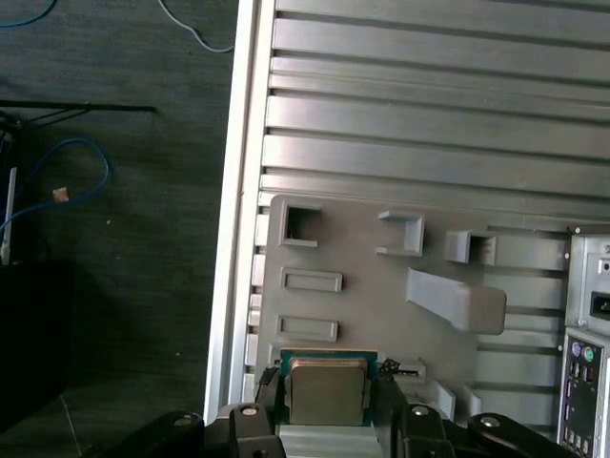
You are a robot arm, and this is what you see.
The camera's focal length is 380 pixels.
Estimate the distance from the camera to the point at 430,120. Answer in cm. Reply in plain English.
The depth at the point at 430,120 is 38.4 cm.
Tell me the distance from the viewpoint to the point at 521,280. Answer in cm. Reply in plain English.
The depth of the point at 521,280 is 38.5 cm.
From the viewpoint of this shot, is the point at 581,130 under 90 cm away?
yep
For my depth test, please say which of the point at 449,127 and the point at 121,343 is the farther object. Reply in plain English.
In this photo, of the point at 449,127 and the point at 121,343, the more distant one is the point at 121,343.
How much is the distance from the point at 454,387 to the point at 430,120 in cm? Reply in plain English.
The distance separating the point at 454,387 and the point at 430,120 is roughly 27.1 cm.
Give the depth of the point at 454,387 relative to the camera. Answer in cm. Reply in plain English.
Along the camera's viewing axis, the point at 454,387 is 37.6 cm out.
